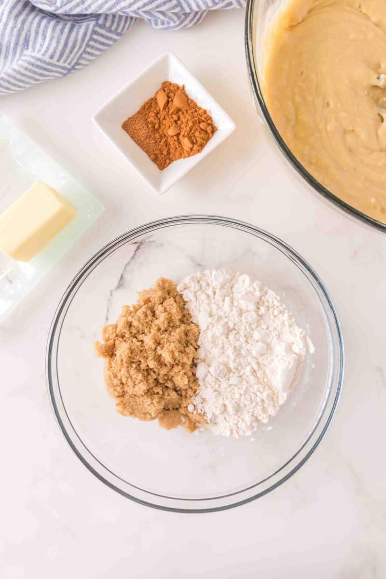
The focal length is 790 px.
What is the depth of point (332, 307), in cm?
56.8
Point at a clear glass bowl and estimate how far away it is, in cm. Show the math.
Position in the image: (176, 449)
Edges: (186, 509), (193, 215)
Apparent span = sqrt((193 - 186)**2 + (509 - 215)**2) = 294 px
Real span ~ 21.7 cm
Depth = focal length * real span / apparent span = 790 * 21.7 / 294 = 58.3 cm
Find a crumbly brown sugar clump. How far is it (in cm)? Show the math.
Position in the image: (153, 358)
Edges: (157, 280), (161, 425)
Apparent span = sqrt((161 - 157)**2 + (425 - 280)**2) = 145 px
Real span ~ 10.1 cm
Depth = focal length * real span / apparent span = 790 * 10.1 / 145 = 55.0 cm
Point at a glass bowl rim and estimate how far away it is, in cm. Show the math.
Position in the image: (85, 275)
Edges: (57, 310), (335, 409)
Apparent span = sqrt((335 - 57)**2 + (409 - 310)**2) = 295 px
Real span ~ 21.4 cm
Depth = focal length * real span / apparent span = 790 * 21.4 / 295 = 57.3 cm
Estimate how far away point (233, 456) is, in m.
0.582
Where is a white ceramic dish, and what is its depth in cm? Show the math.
Position in the image: (134, 103)
Edges: (142, 177), (177, 58)
Apparent span = sqrt((177 - 142)**2 + (177 - 58)**2) = 124 px
Real span ~ 8.9 cm
Depth = focal length * real span / apparent span = 790 * 8.9 / 124 = 56.7 cm
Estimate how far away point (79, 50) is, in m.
0.575
